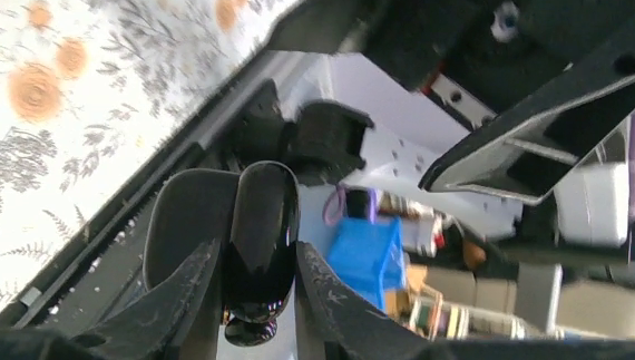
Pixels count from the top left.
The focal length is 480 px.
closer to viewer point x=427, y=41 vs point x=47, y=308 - point x=427, y=41
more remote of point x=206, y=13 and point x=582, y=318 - point x=582, y=318
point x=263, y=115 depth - 602 millimetres
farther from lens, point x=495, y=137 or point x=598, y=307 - point x=598, y=307
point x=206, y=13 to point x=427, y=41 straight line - 320 millimetres
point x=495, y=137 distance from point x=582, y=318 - 4904 millimetres
